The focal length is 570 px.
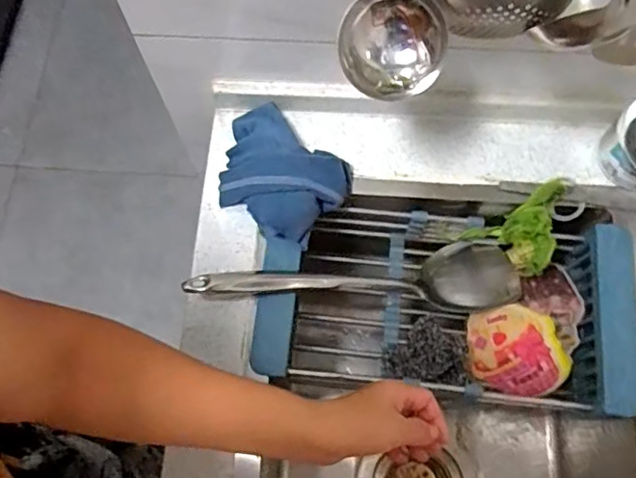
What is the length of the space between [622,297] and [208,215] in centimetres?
43.5

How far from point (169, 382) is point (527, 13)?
378 mm

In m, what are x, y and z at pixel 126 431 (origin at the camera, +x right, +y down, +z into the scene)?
(-0.130, 0.131, 0.387)

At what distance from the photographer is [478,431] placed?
728 millimetres

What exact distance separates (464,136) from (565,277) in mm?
191

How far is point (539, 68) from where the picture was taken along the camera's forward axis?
0.59 metres

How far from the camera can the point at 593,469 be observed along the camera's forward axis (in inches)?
26.10

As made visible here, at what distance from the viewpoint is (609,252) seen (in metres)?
0.59

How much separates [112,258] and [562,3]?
56.04 inches

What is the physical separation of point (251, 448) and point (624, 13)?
41.8cm

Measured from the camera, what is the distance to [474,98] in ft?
2.04

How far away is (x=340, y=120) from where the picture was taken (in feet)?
2.11

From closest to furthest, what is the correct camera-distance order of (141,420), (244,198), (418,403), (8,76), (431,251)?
(141,420) → (418,403) → (244,198) → (431,251) → (8,76)

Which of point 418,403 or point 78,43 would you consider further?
point 78,43

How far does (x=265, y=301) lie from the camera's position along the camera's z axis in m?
0.57

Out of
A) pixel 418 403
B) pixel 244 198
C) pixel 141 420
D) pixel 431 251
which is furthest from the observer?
pixel 431 251

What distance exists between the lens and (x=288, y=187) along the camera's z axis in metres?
0.56

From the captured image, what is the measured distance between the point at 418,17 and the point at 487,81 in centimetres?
20.0

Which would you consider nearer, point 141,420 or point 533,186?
point 141,420

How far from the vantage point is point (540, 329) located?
0.58m

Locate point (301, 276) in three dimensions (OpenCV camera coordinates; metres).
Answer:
(-0.017, 0.038, 0.577)

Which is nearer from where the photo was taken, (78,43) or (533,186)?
(533,186)

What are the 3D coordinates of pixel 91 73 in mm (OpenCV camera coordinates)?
(-682, -496, 1710)
